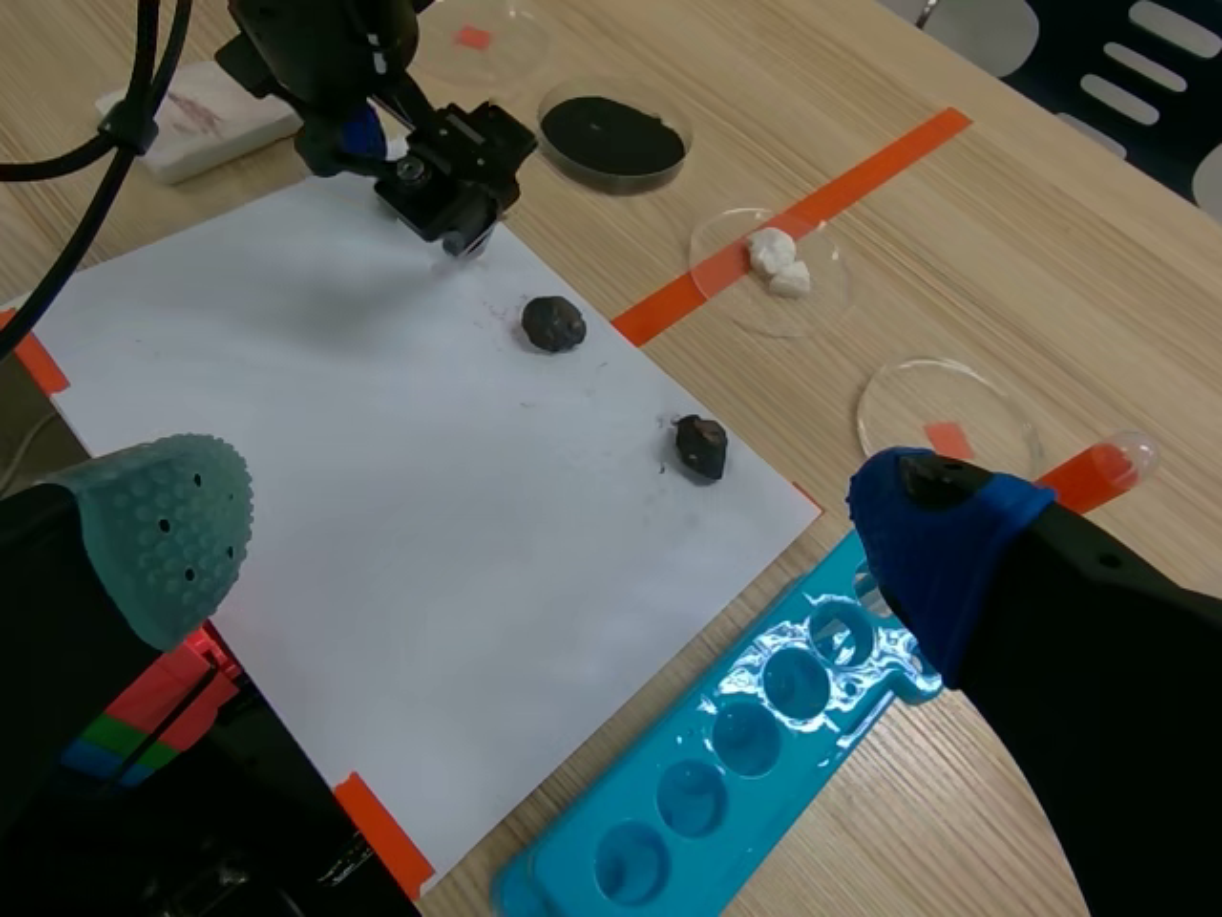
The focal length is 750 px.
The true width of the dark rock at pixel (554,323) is 0.029 metres.
